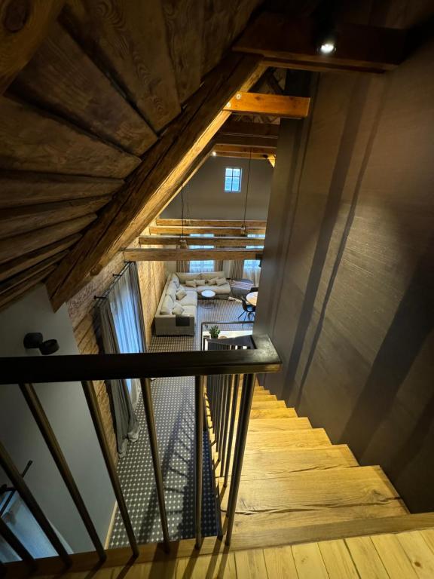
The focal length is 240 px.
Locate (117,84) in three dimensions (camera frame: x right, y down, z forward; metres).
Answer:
(-0.29, -0.60, 0.70)

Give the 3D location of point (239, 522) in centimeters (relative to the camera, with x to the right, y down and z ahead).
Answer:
(10, 102, 104)

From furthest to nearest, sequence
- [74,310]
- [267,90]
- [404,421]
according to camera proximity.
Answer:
[267,90], [74,310], [404,421]

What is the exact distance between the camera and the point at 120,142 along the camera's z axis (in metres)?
1.00

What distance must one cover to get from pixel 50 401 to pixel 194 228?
4.63 meters

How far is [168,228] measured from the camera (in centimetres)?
593

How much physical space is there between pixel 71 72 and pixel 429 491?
2065 mm

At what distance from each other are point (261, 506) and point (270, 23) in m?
2.31

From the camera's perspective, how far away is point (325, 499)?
3.97 ft

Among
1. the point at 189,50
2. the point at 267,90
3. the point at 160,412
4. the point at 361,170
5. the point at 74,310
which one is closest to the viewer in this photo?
the point at 189,50

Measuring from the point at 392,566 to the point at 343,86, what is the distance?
8.43ft

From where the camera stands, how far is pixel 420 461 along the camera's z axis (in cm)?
118

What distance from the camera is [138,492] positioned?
3.04m

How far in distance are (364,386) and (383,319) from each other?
0.48 meters

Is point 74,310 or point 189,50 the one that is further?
point 74,310

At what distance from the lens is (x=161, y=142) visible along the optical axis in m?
1.29

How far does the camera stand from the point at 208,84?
121cm

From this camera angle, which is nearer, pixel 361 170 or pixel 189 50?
pixel 189 50

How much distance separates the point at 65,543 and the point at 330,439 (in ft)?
6.98

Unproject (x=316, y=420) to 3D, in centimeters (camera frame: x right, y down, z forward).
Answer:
(87, 115, 210)

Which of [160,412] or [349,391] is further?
[160,412]

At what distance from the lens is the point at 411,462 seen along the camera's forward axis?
4.04 ft

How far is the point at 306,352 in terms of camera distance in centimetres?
224
